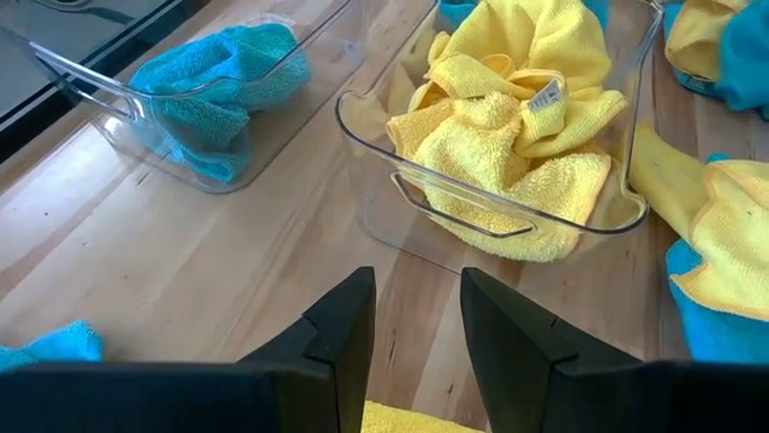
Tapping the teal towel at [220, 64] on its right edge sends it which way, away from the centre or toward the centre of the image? away from the centre
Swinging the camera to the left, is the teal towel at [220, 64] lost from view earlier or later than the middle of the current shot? later
